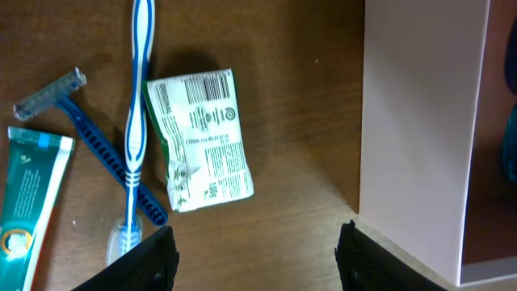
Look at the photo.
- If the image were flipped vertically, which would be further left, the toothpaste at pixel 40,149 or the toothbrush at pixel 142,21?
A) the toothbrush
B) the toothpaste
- B)
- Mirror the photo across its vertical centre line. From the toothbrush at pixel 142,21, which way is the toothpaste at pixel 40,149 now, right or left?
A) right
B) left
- A)
